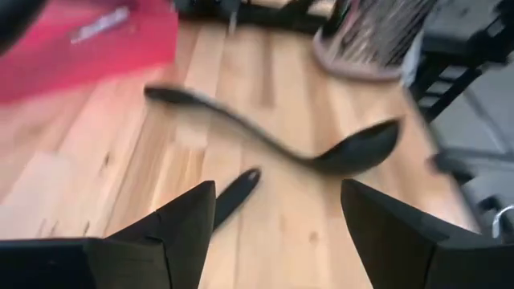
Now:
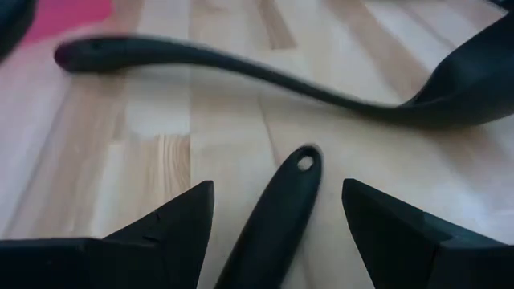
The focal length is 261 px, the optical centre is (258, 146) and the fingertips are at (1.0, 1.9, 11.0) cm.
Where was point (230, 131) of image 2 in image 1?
[224, 152]
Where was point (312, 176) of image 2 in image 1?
[253, 182]
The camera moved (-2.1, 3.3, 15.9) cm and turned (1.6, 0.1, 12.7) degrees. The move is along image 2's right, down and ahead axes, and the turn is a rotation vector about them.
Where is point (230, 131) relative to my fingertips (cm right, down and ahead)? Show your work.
Same point in image 1: (224, 152)
Lens distortion: small
Without the rotation = (224, 152) rotated by (-1.6, -0.1, -12.7) degrees = (226, 167)
Disparity in y = 167 - 131 = 36 px
Pixels from centre = 167 - 146 = 21 px
Depth = (focal length * move down - pixels from centre * move ahead) / disparity = (261 * 3.3 - 21 * 15.9) / 36 = (861.3 - 333.9) / 36 = 527.4 / 36 = 14.6 cm
Right of the camera = (x - centre x) * depth / focal length = (230 - 258) * 14.6 / 261 = -1.6 cm
Down from the camera = (y - centre y) * depth / focal length = (131 - 146) * 14.6 / 261 = -0.8 cm
From the fingertips = (right, down, depth) - fingertips = (-1.6, -0.8, 14.6) - (1.0, 1.9, 11.0) = (-2.6, -2.7, 3.6) cm
Would the fingertips close on that exact spot? no
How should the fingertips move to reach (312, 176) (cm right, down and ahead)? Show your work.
Same point in image 1: (253, 182)
Lens distortion: small
Without the rotation = (253, 182) rotated by (-1.6, -0.1, -12.7) degrees = (261, 190)
Disparity in x = 261 - 312 = -51 px
Pixels from centre = 261 - 258 = 3 px
Depth = (focal length * move right - pixels from centre * move ahead) / disparity = (261 * (-2.1) - 3 * 15.9) / (-51) = (-548.1 - 47.7) / (-51) = -595.8 / (-51) = 11.7 cm
Right of the camera = (x - centre x) * depth / focal length = (312 - 258) * 11.7 / 261 = 2.4 cm
Down from the camera = (y - centre y) * depth / focal length = (176 - 146) * 11.7 / 261 = 1.3 cm
From the fingertips = (right, down, depth) - fingertips = (2.4, 1.3, 11.7) - (1.0, 1.9, 11.0) = (1.4, -0.6, 0.7) cm
Would the fingertips close on that exact spot? maybe
